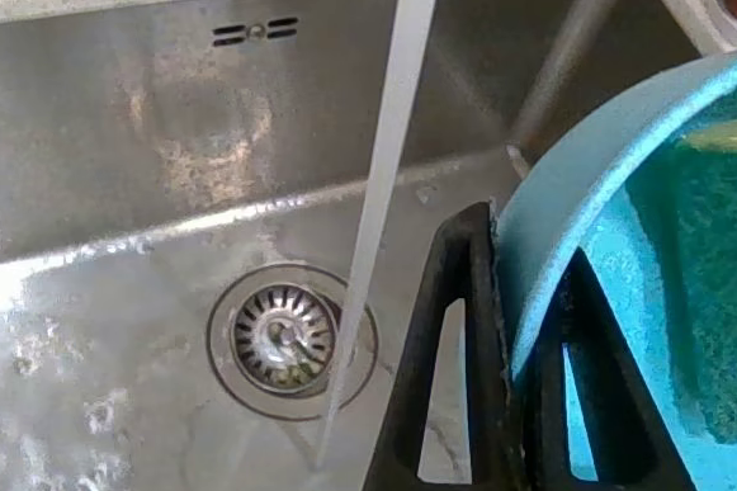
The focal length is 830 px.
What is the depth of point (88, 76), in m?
0.429
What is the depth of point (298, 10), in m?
0.450
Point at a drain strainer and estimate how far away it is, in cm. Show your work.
Pixel: (274, 316)
Edge pixels: (269, 415), (279, 264)
Size in pixels = √((279 - 269)² + (415 - 264)²) = 151 px
True size ≈ 10.9 cm
Depth = focal length · true size / size in pixels = 830 · 10.9 / 151 = 59.9 cm
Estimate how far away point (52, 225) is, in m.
0.524
